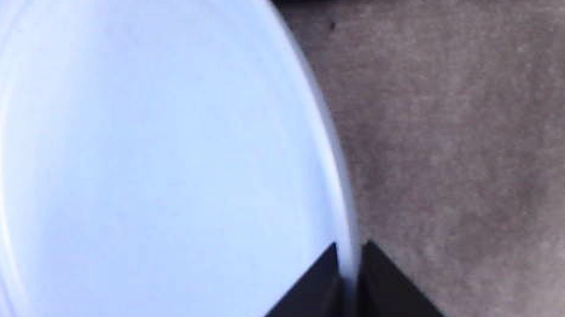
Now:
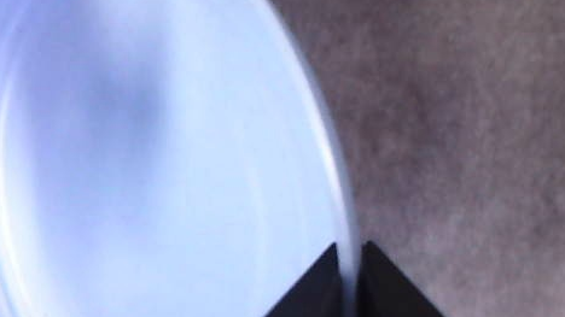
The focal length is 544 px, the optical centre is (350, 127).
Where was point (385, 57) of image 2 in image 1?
hidden
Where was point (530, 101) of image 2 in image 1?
[399, 158]
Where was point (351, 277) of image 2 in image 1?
on the gripper
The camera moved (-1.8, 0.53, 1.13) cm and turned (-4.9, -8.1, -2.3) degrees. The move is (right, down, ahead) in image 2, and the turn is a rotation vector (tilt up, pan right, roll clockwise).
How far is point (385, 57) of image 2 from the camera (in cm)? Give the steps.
In image 1: hidden, so can't triangulate
Depth ~ 25.6 cm
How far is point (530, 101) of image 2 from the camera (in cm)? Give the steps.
In image 1: (399, 158)
Lens distortion: small
Without the rotation = (399, 158) rotated by (4.9, 8.1, 2.3) degrees = (478, 115)
Parallax in x = 478 - 530 = -52 px
Pixels from centre = 478 - 350 = 128 px
Depth = (focal length * move right - pixels from centre * move ahead) / parallax = (544 * (-1.8) - 128 * 1.13) / (-52) = (-979.2 - 144.64) / (-52) = -1123.84 / (-52) = 21.6 cm
